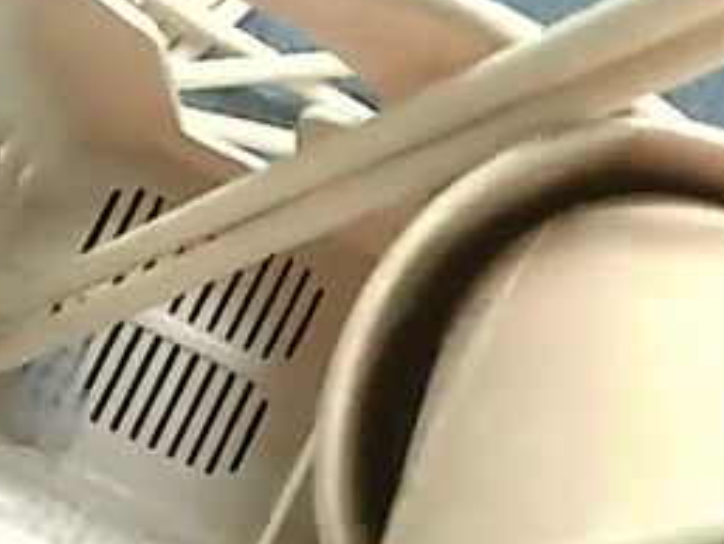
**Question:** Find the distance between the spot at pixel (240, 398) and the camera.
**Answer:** 30.4 cm or so.

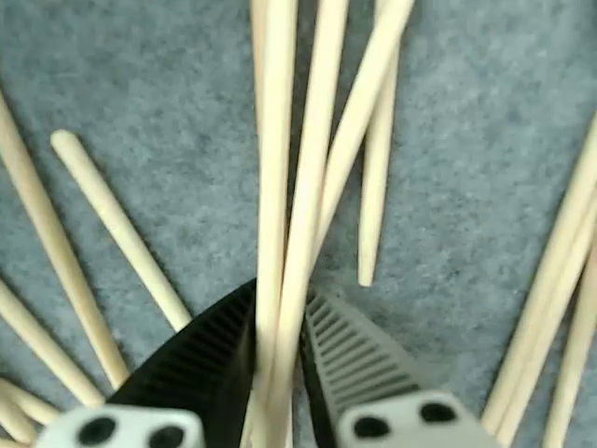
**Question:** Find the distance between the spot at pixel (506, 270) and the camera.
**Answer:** 13.6 cm or so.

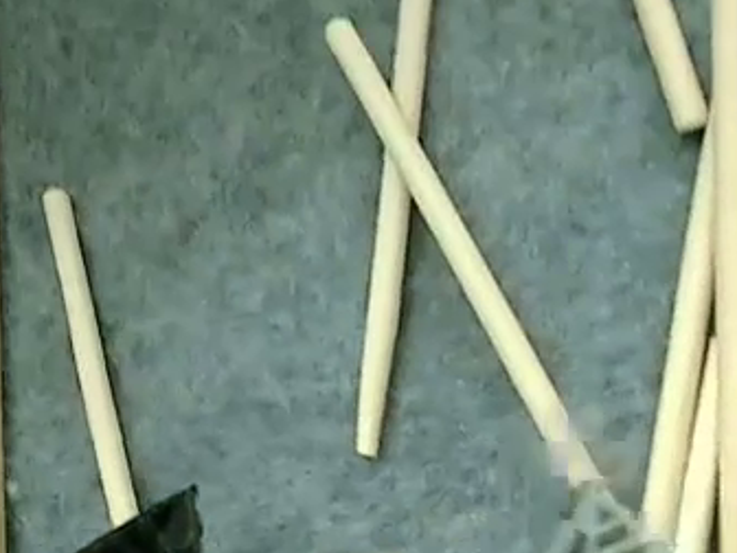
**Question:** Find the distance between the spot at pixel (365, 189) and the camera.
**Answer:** 18.5 cm or so.

